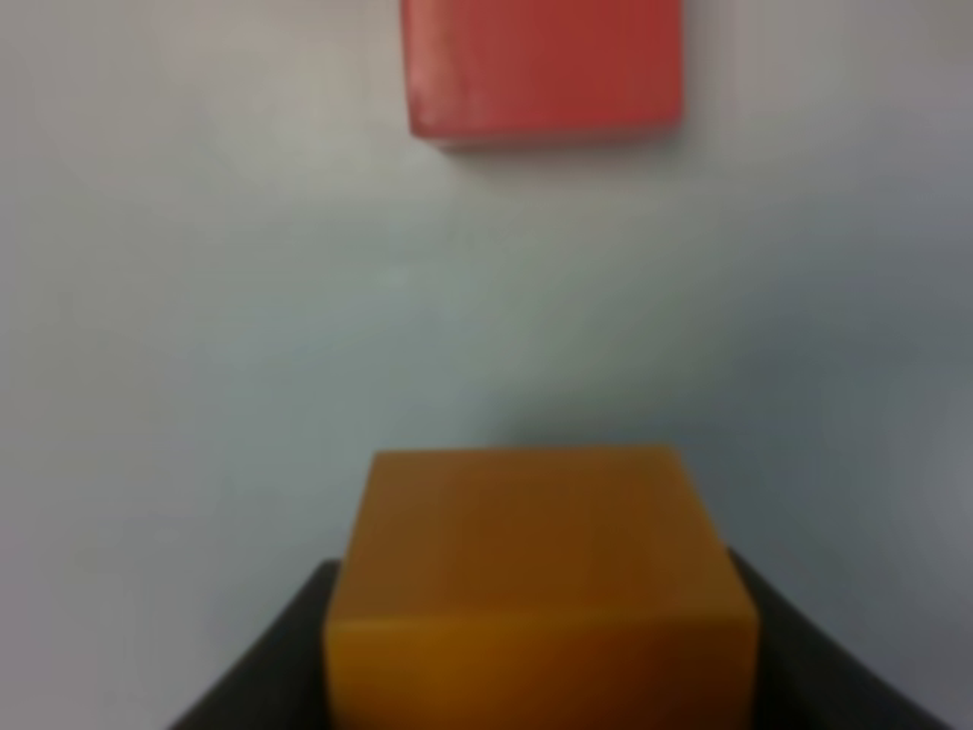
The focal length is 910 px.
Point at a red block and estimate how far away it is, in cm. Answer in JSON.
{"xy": [540, 69], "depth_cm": 13.3}
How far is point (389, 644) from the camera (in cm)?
9.7
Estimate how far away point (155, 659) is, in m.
0.101
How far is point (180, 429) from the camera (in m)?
0.184
